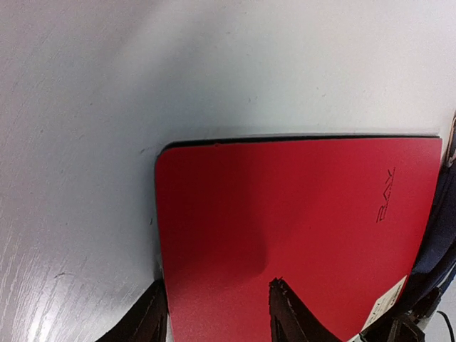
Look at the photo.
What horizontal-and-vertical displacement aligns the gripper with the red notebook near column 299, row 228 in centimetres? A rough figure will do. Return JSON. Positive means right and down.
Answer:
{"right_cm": 3, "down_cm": -2}
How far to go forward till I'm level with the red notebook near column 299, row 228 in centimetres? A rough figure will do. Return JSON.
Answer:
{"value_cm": 2}
